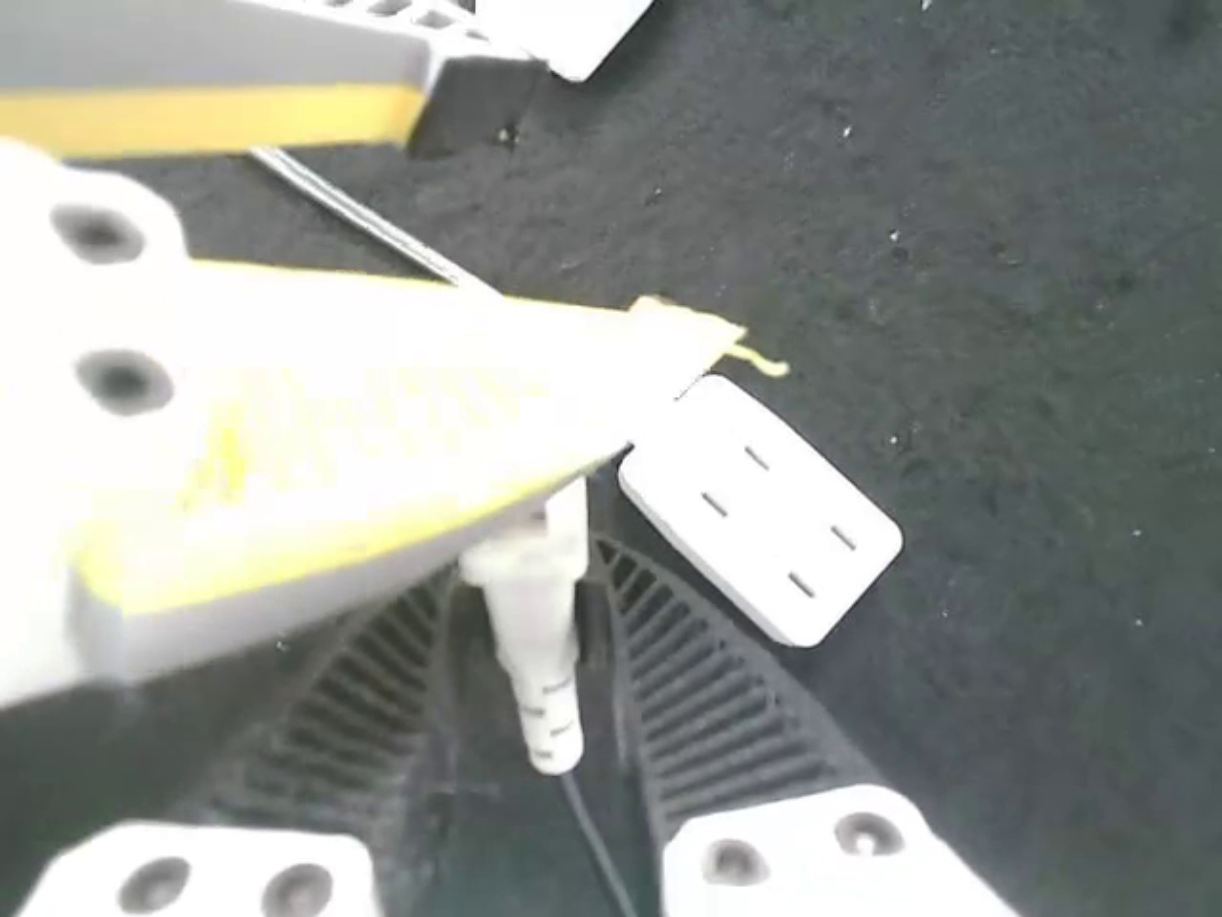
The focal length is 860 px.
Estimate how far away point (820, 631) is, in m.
0.153
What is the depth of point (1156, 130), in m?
0.202
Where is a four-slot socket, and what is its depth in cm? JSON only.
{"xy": [764, 533], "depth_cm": 15.6}
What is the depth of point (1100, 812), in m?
0.173
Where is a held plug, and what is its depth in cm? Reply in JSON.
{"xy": [535, 640], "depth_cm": 11.4}
